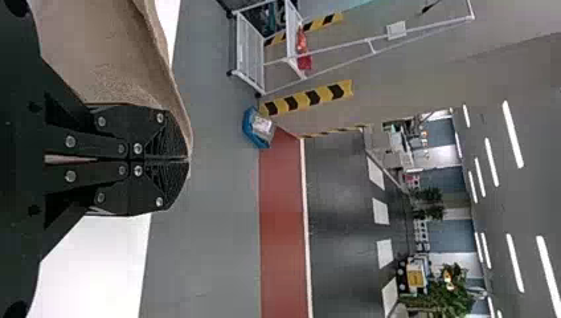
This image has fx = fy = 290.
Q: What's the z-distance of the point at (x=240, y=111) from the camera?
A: Looks like 220 centimeters.
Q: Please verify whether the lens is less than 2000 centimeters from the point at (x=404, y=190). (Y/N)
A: Y
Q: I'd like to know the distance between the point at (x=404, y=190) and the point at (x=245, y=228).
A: About 1207 centimeters apart.
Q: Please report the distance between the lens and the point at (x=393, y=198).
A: Maybe 939 centimeters.
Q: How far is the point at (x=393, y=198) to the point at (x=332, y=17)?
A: About 813 centimeters, straight-line.
